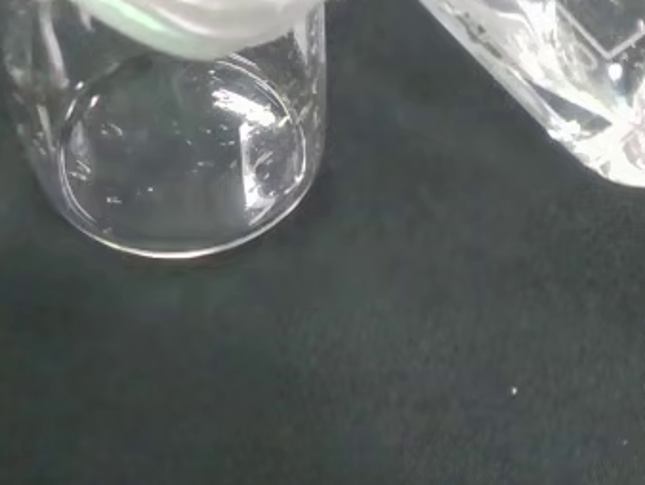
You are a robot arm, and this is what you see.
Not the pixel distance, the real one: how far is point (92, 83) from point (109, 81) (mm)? 3 millimetres
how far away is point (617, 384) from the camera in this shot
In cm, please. 23.2 centimetres
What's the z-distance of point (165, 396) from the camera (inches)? 9.1 inches
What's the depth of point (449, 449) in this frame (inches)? 8.8 inches
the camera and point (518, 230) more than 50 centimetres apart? no
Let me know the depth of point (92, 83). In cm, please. 21.0 centimetres
